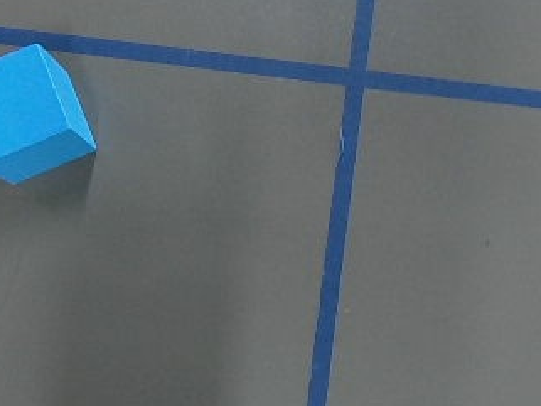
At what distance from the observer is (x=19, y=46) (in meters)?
0.447

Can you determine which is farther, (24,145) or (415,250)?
(415,250)

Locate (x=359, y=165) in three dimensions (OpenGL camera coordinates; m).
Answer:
(0.050, 0.021, -0.430)

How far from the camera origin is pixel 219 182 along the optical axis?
1.418 ft

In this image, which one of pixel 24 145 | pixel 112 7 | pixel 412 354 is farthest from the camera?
pixel 112 7

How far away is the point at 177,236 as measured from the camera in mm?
429

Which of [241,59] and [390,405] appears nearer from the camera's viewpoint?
[390,405]

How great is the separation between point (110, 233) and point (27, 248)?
1.80 inches

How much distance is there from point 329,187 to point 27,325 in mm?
180

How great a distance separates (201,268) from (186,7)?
14.9 centimetres

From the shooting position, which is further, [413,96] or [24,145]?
[413,96]

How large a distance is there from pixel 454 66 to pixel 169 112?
163mm

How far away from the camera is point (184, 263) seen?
42.7 cm

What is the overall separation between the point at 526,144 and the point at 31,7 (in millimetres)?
292

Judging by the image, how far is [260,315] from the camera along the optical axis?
0.422 metres

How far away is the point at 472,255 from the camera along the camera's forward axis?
422mm

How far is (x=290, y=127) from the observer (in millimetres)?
435

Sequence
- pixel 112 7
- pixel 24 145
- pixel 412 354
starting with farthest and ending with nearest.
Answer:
pixel 112 7
pixel 412 354
pixel 24 145

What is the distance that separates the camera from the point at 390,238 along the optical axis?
16.71 inches

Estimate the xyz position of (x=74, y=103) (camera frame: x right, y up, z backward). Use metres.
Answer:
(-0.106, 0.054, -0.427)

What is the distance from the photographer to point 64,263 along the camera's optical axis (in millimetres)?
430

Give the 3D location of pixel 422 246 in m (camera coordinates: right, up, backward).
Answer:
(0.083, -0.024, -0.423)

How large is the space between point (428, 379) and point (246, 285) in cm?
11.0
